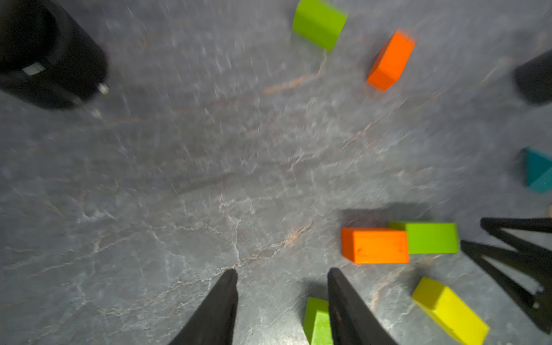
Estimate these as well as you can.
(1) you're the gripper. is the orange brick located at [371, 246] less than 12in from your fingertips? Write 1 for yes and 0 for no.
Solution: 1
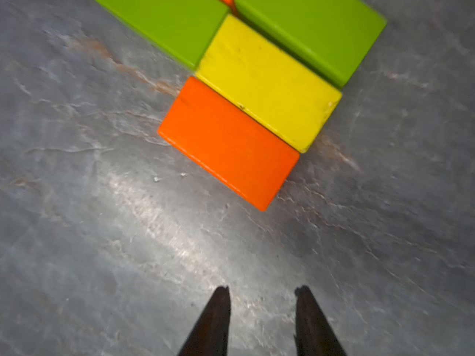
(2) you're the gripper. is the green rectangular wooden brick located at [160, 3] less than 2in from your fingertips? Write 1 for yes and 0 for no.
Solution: 0
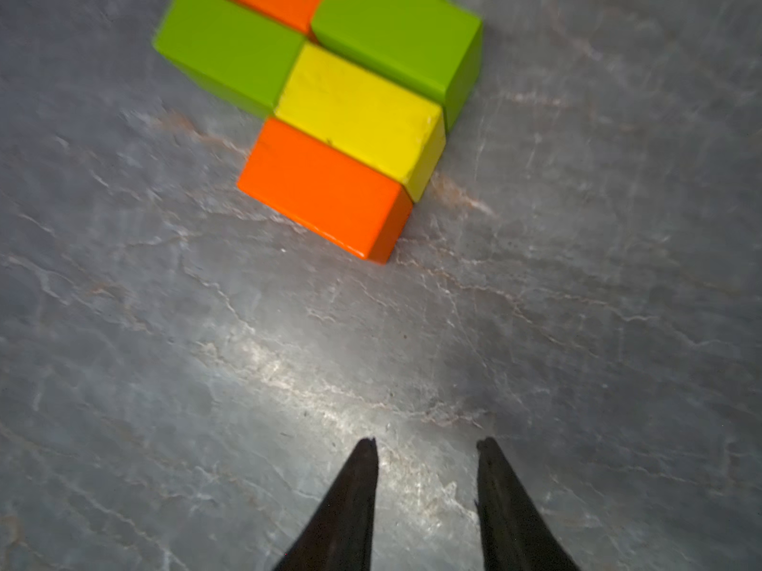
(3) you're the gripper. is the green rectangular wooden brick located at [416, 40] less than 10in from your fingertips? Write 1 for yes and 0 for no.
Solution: 1
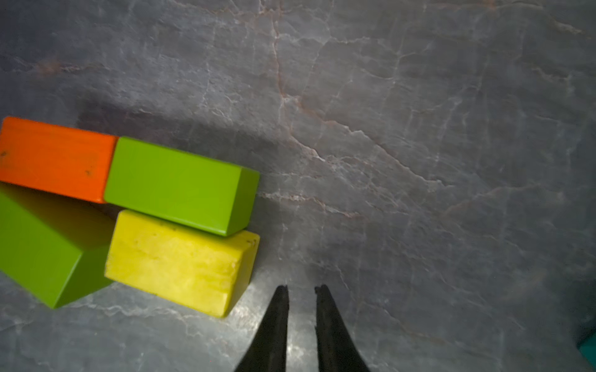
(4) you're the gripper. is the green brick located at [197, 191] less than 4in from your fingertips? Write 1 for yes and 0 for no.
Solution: 1
